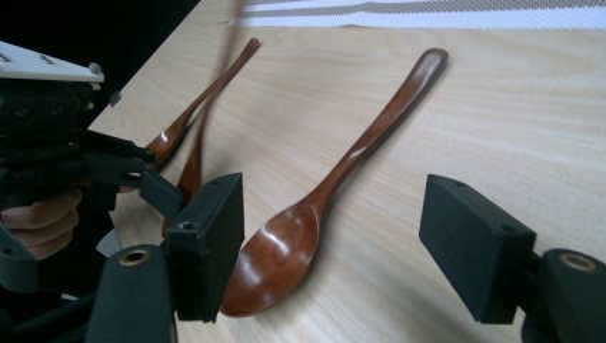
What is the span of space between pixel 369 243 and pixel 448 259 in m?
0.063

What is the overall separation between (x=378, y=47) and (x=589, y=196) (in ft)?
0.502

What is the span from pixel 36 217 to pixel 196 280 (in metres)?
0.215

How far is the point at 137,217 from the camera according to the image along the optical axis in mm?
273

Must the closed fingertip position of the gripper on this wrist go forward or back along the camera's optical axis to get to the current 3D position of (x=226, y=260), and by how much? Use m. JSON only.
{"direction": "back", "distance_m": 0.028}

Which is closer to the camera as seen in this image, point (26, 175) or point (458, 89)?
point (458, 89)

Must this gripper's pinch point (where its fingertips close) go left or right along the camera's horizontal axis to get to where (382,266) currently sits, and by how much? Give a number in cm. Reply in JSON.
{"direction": "right", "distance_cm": 2.7}

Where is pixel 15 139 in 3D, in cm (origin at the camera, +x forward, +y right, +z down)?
(19.7, -18.3, -2.0)

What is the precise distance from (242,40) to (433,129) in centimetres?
27.4

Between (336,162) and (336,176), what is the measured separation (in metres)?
0.023

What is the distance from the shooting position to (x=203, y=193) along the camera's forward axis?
8.8 cm

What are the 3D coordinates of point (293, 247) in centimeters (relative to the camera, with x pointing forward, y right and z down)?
(15.5, -0.4, 3.8)

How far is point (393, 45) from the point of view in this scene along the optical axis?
21.1 cm

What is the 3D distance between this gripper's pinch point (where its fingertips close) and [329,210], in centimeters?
5.8

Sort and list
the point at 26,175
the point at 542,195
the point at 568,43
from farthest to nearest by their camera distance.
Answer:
the point at 26,175 → the point at 568,43 → the point at 542,195

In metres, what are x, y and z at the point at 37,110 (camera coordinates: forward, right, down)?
(0.194, -0.167, -0.038)

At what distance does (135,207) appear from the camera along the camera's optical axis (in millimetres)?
287

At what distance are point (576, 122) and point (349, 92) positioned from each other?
0.121m

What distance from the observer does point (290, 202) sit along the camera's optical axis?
0.614 feet

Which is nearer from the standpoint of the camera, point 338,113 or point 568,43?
point 568,43

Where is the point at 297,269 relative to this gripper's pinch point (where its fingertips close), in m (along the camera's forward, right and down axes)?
(0.036, -0.011, 0.040)

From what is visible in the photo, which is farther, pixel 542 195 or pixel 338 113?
pixel 338 113

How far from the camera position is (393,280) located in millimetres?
132

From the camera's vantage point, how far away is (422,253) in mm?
131

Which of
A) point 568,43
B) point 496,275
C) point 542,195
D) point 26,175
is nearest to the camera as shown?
point 496,275

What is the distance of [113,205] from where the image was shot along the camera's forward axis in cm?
24.2

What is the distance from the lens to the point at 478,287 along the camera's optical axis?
72 mm
